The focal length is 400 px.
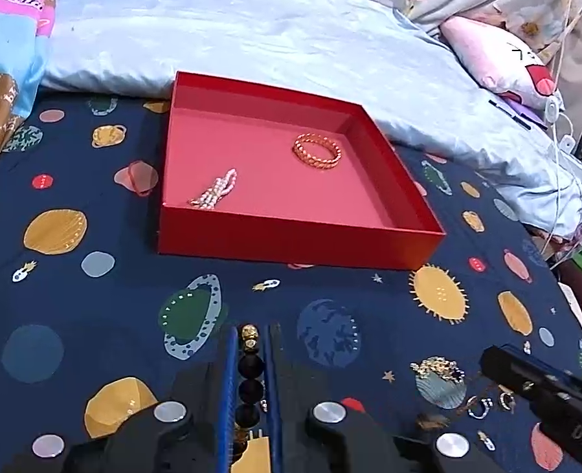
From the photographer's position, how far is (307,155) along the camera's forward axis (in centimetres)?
44.0

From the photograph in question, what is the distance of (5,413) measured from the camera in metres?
0.166

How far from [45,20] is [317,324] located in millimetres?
526

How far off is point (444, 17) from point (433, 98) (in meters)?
0.686

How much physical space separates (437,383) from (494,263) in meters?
0.208

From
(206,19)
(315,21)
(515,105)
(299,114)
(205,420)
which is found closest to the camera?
(205,420)

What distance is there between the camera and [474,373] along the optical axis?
30.2cm

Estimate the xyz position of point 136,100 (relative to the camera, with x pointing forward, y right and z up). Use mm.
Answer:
(437, -185, 166)

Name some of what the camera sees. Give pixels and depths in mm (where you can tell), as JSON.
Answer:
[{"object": "gold bangle", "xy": [318, 149]}, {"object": "pale blue pillow", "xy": [250, 19], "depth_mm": 704}, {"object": "red tray", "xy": [418, 240], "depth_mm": 334}]

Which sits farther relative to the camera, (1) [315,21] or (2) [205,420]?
(1) [315,21]

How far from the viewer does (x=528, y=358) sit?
0.188m

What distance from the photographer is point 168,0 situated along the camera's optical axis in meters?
0.656

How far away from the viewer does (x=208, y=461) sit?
0.068 metres

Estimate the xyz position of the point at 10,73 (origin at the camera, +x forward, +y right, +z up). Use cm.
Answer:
(30.4, -27.8, 16.6)

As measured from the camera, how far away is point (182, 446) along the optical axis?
0.233 feet

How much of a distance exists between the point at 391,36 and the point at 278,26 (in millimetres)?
483

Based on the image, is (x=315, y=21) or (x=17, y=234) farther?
(x=315, y=21)

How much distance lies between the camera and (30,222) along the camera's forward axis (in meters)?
0.268
